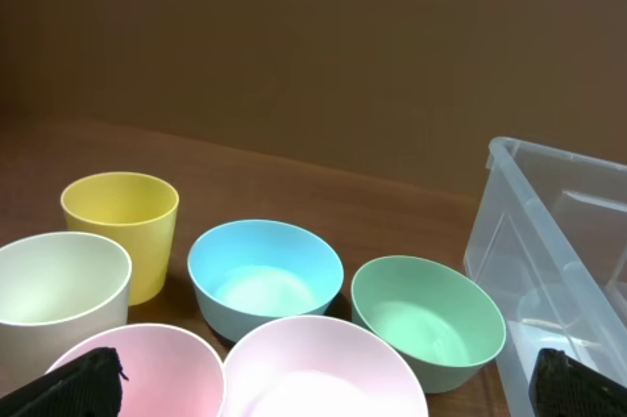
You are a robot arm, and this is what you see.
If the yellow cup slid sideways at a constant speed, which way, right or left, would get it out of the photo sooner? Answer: Left.
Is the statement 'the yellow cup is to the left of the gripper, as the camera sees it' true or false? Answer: True.
